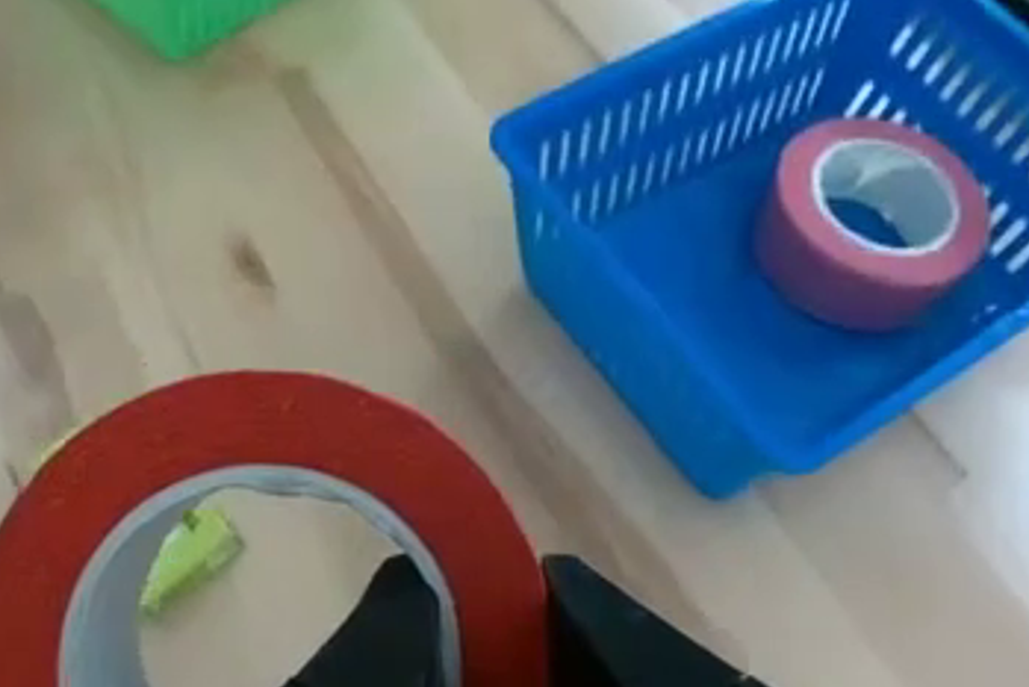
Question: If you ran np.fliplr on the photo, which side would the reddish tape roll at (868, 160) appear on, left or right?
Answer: left

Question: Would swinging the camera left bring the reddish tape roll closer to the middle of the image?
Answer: no

